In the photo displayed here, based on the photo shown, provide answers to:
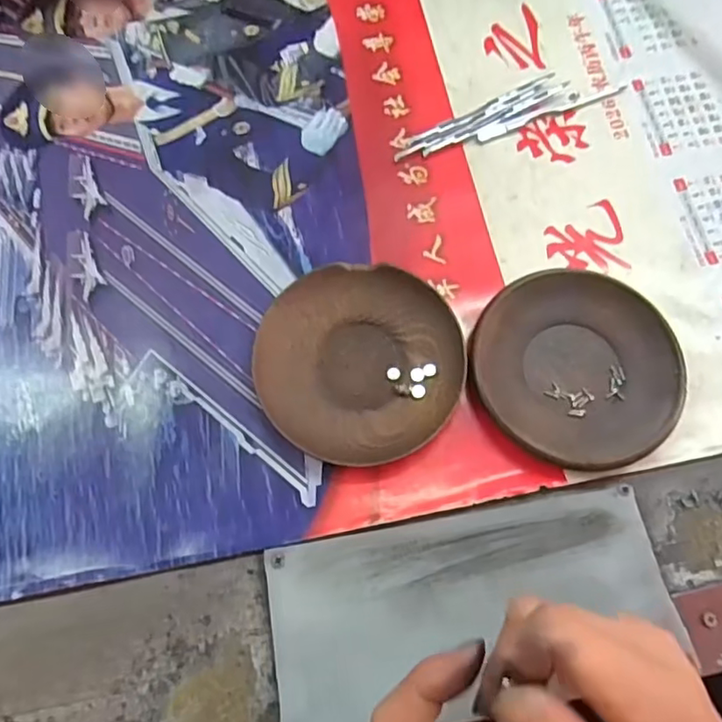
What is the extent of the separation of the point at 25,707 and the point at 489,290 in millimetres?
329

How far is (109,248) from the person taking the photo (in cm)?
37.2

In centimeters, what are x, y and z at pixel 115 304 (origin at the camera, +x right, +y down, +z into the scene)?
(-14.7, -3.4, 36.1)

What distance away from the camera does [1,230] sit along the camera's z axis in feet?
1.232

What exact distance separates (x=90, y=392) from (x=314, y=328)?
0.132m

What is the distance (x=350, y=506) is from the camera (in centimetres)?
32.0

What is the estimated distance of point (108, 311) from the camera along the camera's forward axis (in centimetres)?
35.9

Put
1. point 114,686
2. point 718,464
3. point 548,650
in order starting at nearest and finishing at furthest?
1. point 548,650
2. point 114,686
3. point 718,464

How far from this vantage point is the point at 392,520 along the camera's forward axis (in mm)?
317

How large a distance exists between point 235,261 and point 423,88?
18.0 centimetres

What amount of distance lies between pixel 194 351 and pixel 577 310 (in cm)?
22.3

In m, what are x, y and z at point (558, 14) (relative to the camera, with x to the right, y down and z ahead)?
(0.142, -0.248, 0.432)

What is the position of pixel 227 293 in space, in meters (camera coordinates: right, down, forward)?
(-0.080, -0.040, 0.362)

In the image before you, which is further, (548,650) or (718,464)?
(718,464)

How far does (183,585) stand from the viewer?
0.311 meters

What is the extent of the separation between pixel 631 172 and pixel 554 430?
0.613 feet

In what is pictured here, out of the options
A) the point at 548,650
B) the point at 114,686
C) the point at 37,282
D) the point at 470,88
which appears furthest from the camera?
the point at 470,88

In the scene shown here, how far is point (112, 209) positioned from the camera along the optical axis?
15.01 inches

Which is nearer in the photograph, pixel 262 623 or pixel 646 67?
pixel 262 623

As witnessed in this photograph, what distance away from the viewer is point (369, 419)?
1.083ft

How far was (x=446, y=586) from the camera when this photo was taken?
30.2 cm

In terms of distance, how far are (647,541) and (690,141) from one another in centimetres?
26.5

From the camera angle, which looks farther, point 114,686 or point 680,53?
point 680,53
